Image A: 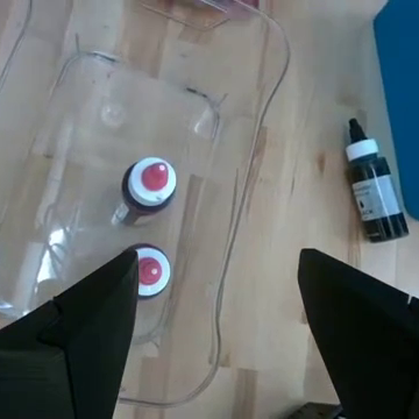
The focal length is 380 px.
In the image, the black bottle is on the right.
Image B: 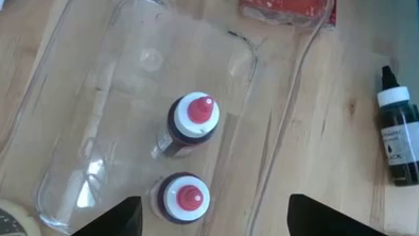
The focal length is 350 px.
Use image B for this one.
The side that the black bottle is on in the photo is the right.
